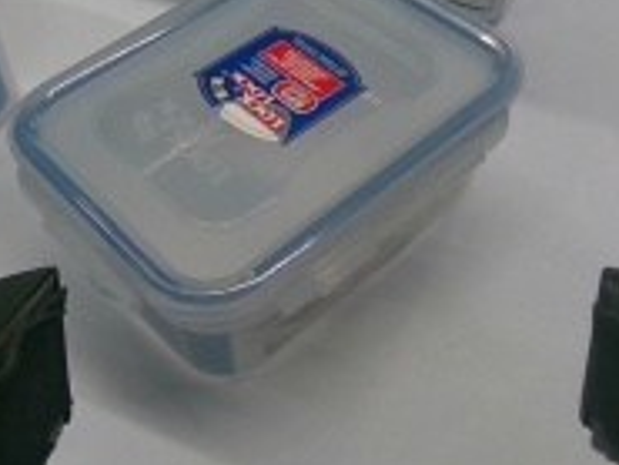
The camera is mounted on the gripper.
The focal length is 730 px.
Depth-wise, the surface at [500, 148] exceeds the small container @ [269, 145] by 7 cm.
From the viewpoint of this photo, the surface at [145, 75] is 20 cm away.
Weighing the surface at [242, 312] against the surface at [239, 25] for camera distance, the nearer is the surface at [242, 312].
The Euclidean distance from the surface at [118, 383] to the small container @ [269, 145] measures 8 cm.
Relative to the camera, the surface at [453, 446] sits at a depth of 19 cm.
